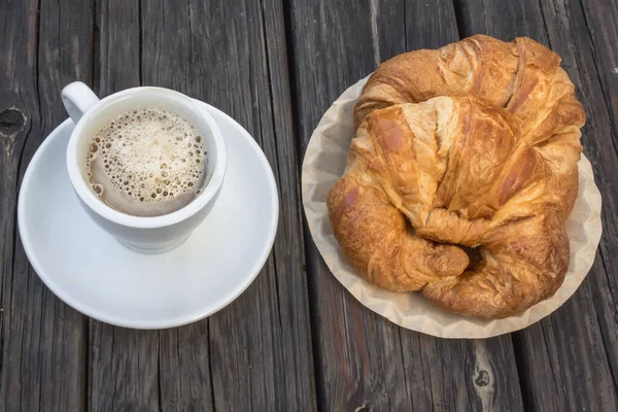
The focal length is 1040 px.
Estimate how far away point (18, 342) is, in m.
0.668
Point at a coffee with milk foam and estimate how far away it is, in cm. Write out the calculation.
Pixel: (147, 162)
Edges: (87, 167), (205, 158)
Size in pixels = √((205 − 87)² + (167 − 158)²) = 118 px
Physical size ≈ 6.8 cm
Depth = focal length × physical size ÷ size in pixels = 1040 × 6.8 ÷ 118 = 59.9 cm
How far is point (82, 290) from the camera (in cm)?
61.8
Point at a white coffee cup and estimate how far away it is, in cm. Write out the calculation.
Pixel: (130, 224)
Edges: (78, 81), (185, 238)
Size in pixels = √((185 − 78)² + (238 − 81)²) = 190 px
Physical size ≈ 10.6 cm
Depth = focal length × physical size ÷ size in pixels = 1040 × 10.6 ÷ 190 = 58.0 cm
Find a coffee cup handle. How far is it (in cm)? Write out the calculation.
Pixel: (77, 99)
Edges: (76, 124), (79, 81)
Size in pixels = √((79 − 76)² + (124 − 81)²) = 43 px
Physical size ≈ 2.4 cm
Depth = focal length × physical size ÷ size in pixels = 1040 × 2.4 ÷ 43 = 58.0 cm
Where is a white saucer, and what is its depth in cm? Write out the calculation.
Pixel: (139, 274)
Edges: (24, 247), (273, 235)
Size in pixels = √((273 − 24)² + (247 − 235)²) = 249 px
Physical size ≈ 15.3 cm
Depth = focal length × physical size ÷ size in pixels = 1040 × 15.3 ÷ 249 = 63.9 cm
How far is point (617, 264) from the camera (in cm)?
72.3
